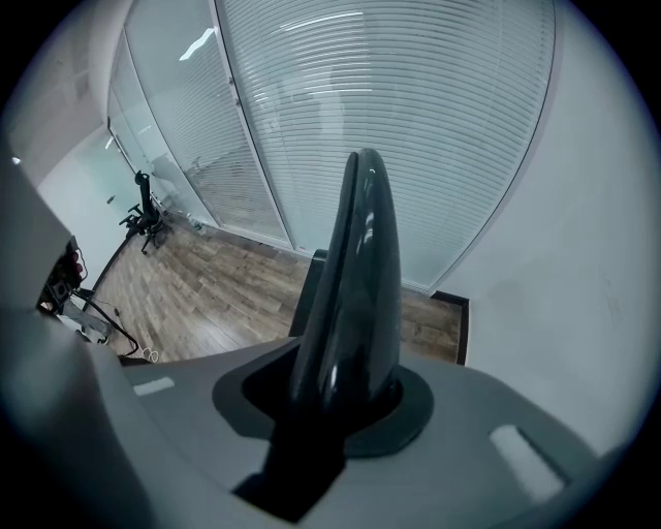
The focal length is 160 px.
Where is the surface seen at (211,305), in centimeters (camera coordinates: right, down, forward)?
(-105.1, 39.1, 116.3)

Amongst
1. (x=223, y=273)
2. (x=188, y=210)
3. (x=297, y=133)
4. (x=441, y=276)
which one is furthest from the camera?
(x=188, y=210)

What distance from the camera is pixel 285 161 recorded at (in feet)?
2.382

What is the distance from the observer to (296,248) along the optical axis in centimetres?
134.8

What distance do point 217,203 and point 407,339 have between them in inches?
80.89

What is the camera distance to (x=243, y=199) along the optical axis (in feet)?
3.721

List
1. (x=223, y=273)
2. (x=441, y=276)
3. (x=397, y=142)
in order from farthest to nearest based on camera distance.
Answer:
1. (x=223, y=273)
2. (x=441, y=276)
3. (x=397, y=142)

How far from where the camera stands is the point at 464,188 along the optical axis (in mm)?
490

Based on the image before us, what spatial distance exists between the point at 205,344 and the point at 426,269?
69.43 inches

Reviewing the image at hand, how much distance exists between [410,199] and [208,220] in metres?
2.218

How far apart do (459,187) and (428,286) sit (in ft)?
2.590

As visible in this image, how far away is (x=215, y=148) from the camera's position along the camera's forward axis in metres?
0.779

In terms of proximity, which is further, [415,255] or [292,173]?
[415,255]

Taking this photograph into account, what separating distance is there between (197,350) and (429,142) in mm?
1927

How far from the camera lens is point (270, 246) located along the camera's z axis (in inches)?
58.46

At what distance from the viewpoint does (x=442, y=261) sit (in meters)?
0.837

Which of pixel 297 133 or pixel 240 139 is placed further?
pixel 240 139

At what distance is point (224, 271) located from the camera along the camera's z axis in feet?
4.481

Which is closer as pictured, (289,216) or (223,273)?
(289,216)

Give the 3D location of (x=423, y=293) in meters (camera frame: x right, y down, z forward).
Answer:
(0.743, 0.258, 1.108)

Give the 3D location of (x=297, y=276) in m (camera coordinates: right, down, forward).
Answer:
(-0.260, 0.124, 1.255)

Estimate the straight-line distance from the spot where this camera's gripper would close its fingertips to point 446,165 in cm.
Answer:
71.8

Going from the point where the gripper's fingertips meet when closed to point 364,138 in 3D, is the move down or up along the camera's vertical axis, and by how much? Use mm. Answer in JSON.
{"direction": "up", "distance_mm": 540}

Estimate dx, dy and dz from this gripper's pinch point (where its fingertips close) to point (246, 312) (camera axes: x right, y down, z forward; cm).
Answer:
(-64.5, 34.8, 99.6)

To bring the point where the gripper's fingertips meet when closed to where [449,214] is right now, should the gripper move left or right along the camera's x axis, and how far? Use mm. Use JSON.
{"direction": "right", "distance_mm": 567}

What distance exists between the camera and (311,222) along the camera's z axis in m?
1.035

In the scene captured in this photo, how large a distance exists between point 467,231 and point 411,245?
31.2cm
